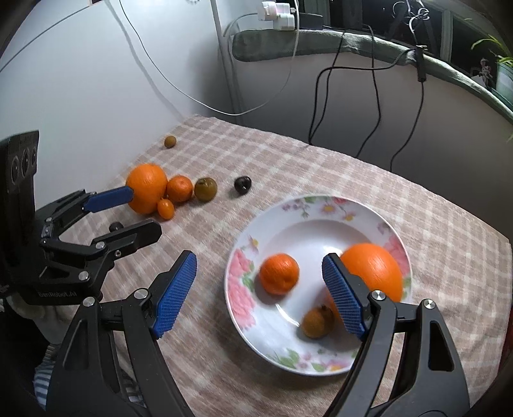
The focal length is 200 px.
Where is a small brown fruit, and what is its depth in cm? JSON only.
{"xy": [316, 322], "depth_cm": 13.4}
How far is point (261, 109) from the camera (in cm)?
50.8
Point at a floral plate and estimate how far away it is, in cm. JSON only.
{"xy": [282, 221], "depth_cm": 20.7}
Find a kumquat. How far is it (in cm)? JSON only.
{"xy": [166, 208], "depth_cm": 25.3}
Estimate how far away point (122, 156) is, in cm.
35.8
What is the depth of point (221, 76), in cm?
48.2
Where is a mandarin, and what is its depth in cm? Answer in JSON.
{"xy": [279, 273], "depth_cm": 15.9}
